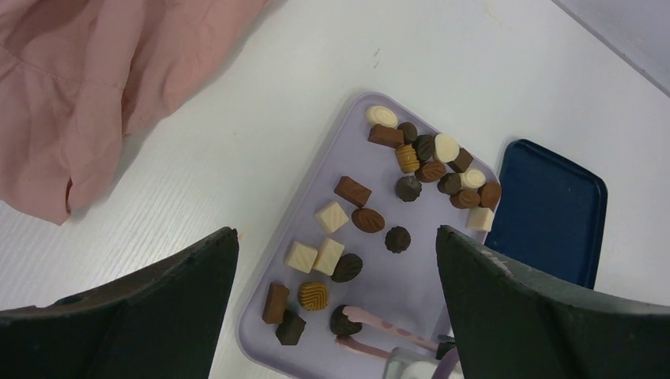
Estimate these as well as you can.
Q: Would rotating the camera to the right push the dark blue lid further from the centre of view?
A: no
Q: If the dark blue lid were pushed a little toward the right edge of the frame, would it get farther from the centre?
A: yes
